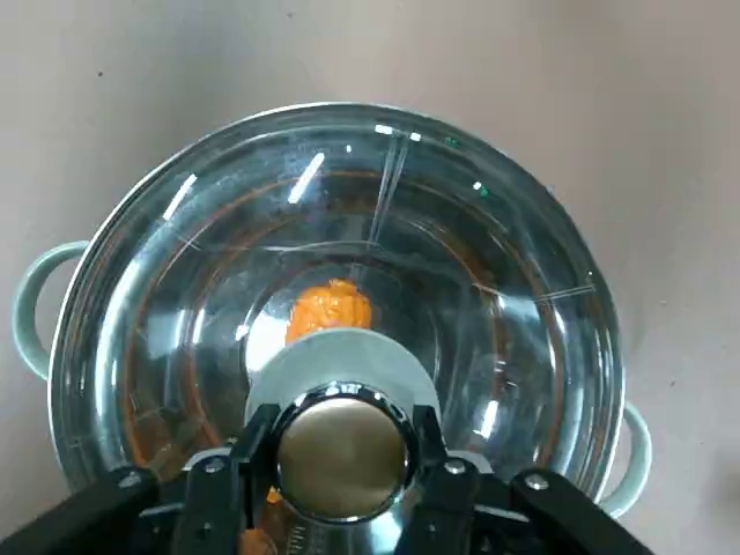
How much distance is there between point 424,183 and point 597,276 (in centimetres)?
8.0

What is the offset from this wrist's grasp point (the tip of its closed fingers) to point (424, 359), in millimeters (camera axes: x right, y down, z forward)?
(37, -10, 89)

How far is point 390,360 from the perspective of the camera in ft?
0.486

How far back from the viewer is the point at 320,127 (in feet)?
0.598

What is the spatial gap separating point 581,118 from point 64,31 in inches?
14.65

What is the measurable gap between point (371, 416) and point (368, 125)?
0.117m

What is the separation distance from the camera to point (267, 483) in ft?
0.418

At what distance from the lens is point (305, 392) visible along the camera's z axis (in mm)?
127

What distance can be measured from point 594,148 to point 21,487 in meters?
0.476

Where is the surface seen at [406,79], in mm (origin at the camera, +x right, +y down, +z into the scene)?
(25, -147, 322)

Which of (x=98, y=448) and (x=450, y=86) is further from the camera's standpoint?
(x=450, y=86)

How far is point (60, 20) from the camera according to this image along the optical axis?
1.017 ft

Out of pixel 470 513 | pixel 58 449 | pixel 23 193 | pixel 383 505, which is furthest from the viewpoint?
pixel 23 193

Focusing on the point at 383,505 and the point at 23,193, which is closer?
the point at 383,505

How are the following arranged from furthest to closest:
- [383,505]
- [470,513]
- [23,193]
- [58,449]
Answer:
1. [23,193]
2. [58,449]
3. [383,505]
4. [470,513]

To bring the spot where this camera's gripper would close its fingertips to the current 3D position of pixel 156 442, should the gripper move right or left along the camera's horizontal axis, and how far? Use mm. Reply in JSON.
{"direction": "left", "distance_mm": 87}

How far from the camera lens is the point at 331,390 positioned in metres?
0.126

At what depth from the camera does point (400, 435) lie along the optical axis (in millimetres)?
122

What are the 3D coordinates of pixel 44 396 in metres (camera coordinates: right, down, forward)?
(-0.231, 0.079, 0.313)

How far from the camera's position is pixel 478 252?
203 millimetres

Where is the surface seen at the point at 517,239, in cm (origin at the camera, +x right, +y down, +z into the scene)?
(6.2, -1.9, 19.1)

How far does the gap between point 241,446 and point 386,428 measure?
0.129 feet

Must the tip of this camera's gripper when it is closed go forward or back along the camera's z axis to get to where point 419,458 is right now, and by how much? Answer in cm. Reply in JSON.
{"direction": "back", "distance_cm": 3.3}

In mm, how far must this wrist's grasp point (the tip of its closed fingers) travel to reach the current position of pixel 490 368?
84

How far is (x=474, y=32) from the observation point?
1.060 ft

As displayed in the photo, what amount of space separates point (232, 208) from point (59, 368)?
92 mm
